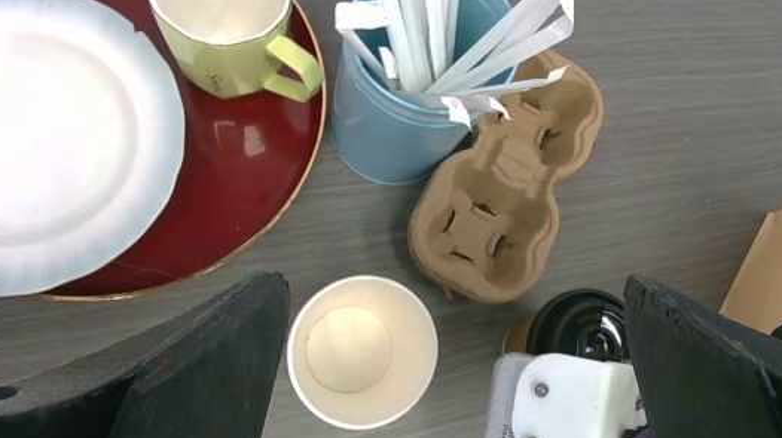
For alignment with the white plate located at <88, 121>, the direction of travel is left.
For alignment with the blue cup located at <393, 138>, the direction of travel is left.
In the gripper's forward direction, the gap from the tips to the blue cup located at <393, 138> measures 20.0 centimeters.
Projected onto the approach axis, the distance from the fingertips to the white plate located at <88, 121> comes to 22.6 centimeters.
